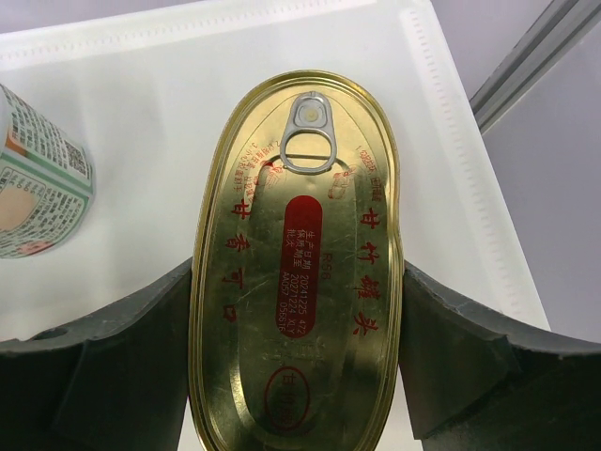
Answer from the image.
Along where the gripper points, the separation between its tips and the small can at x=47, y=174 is 23 millimetres.
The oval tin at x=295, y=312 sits 34 millimetres from the gripper's fingertips.
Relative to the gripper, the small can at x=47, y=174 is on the left.
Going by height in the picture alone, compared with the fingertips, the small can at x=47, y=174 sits higher.
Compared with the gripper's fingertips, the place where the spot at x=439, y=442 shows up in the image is lower.
